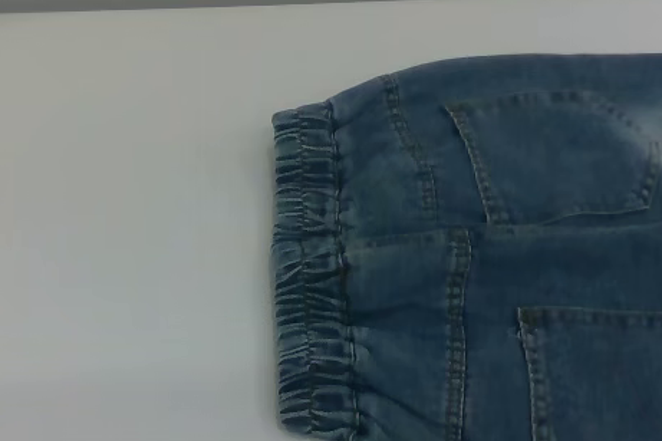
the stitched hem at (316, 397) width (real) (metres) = 0.04
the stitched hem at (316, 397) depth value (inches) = 19
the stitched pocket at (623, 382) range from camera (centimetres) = 49
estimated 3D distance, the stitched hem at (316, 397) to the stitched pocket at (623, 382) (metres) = 0.17
